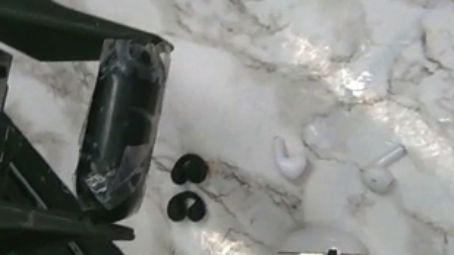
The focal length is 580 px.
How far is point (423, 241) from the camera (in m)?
0.335
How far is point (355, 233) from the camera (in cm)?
35.3
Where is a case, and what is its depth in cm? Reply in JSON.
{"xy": [122, 144], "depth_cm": 19.7}
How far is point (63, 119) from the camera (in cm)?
47.4
